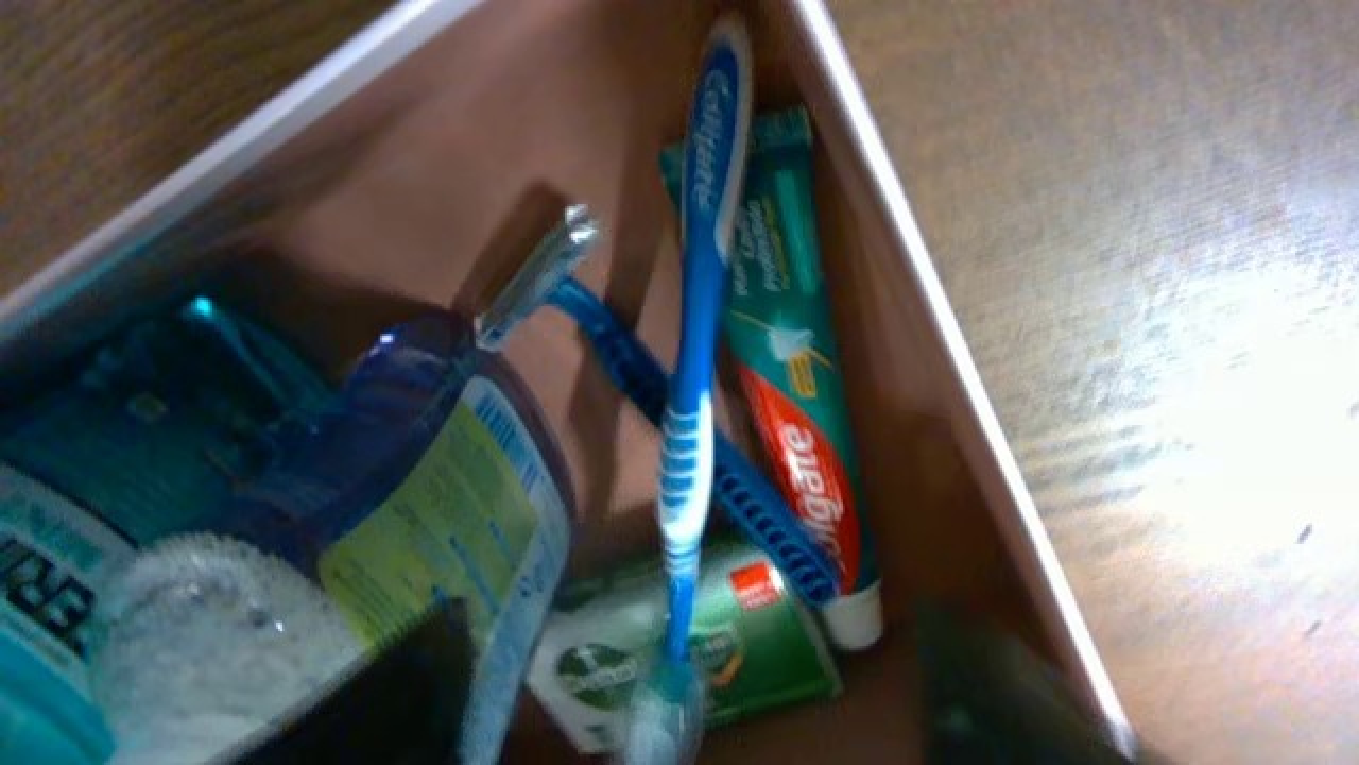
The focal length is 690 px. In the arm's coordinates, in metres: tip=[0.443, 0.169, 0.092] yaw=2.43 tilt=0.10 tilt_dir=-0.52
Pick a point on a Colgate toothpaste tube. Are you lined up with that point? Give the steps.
Colgate toothpaste tube: pixel (790, 415)
Spot straight below the gripper: (699, 430)
Gap right in the image: about 0.021 m
Gap up in the image: about -0.009 m, ignoring height (the point only appears above the landing spot because of the viewpoint)
Image right, in the arm's axes = (cos(yaw), sin(yaw)) = (cos(2.43), sin(2.43)) = (-0.757, 0.653)
Image up, in the arm's axes = (-sin(yaw), cos(yaw)) = (-0.653, -0.757)
Move = gap right * image right + gap up * image up = 0.021 * (-0.757, 0.653) + (-0.009) * (-0.653, -0.757) = (-0.010, 0.021) m
New position = tip + move = (0.443, 0.169) + (-0.010, 0.021) = (0.433, 0.190) m
Distance to move = sqrt((-0.010)^2 + 0.021^2) = 0.023 m
Lined up (within 0.02 m)? 0.023 >= 0.02, so no
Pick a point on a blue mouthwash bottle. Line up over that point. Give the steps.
Blue mouthwash bottle: pixel (436, 489)
Spot straight below the gripper: (699, 430)
Gap right in the image: about -0.052 m
Gap up in the image: about -0.008 m
Image right, in the arm's axes = (cos(yaw), sin(yaw)) = (cos(2.43), sin(2.43)) = (-0.757, 0.653)
Image up, in the arm's axes = (-sin(yaw), cos(yaw)) = (-0.653, -0.757)
Move = gap right * image right + gap up * image up = -0.052 * (-0.757, 0.653) + (-0.008) * (-0.653, -0.757) = (0.045, -0.028) m
New position = tip + move = (0.443, 0.169) + (0.045, -0.028) = (0.488, 0.141) m
Distance to move = sqrt(0.045^2 + (-0.028)^2) = 0.053 m
Lined up to begin with (within 0.02 m)? 0.053 >= 0.02, so no
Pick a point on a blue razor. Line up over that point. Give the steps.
Blue razor: pixel (616, 366)
Spot straight below the gripper: (699, 430)
Gap right in the image: about -0.024 m
Gap up in the image: about -0.002 m
Image right, in the arm's axes = (cos(yaw), sin(yaw)) = (cos(2.43), sin(2.43)) = (-0.757, 0.653)
Image up, in the arm's axes = (-sin(yaw), cos(yaw)) = (-0.653, -0.757)
Move = gap right * image right + gap up * image up = -0.024 * (-0.757, 0.653) + (-0.002) * (-0.653, -0.757) = (0.019, -0.014) m
New position = tip + move = (0.443, 0.169) + (0.019, -0.014) = (0.462, 0.155) m
Distance to move = sqrt(0.019^2 + (-0.014)^2) = 0.024 m
Lined up to begin with (within 0.02 m)? 0.024 >= 0.02, so no
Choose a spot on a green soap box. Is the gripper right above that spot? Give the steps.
Green soap box: pixel (701, 653)
Spot straight below the gripper: (699, 430)
Gap right in the image: about 0.001 m
Gap up in the image: about -0.082 m
Image right, in the arm's axes = (cos(yaw), sin(yaw)) = (cos(2.43), sin(2.43)) = (-0.757, 0.653)
Image up, in the arm's axes = (-sin(yaw), cos(yaw)) = (-0.653, -0.757)
Move = gap right * image right + gap up * image up = 0.001 * (-0.757, 0.653) + (-0.082) * (-0.653, -0.757) = (0.053, 0.063) m
New position = tip + move = (0.443, 0.169) + (0.053, 0.063) = (0.496, 0.232) m
Distance to move = sqrt(0.053^2 + 0.063^2) = 0.082 m
Lined up (within 0.02 m)? 0.082 >= 0.02, so no
